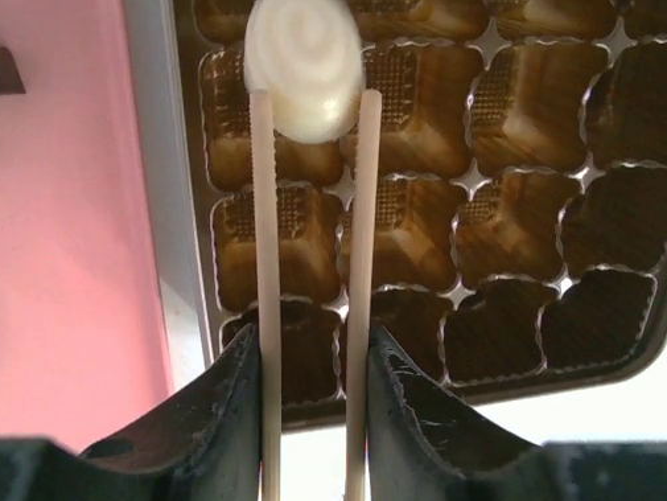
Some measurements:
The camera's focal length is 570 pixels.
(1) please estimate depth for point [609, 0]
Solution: 17.9 cm
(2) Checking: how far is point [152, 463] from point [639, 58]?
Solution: 19.8 cm
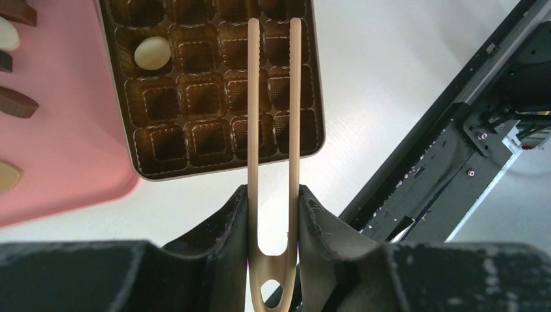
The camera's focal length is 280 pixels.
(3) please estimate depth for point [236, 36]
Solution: 25.6 cm
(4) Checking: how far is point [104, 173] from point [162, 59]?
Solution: 13.4 cm
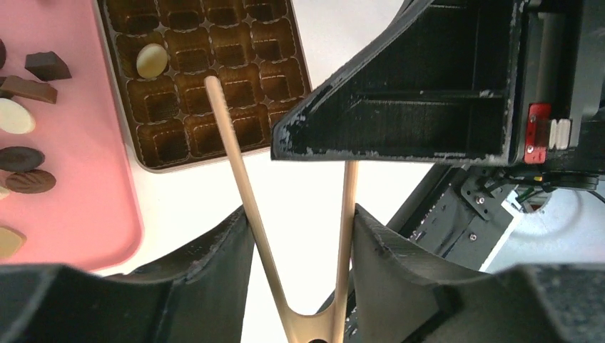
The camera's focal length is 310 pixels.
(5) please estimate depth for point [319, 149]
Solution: 11.4 cm
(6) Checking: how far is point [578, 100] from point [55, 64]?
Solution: 38.6 cm
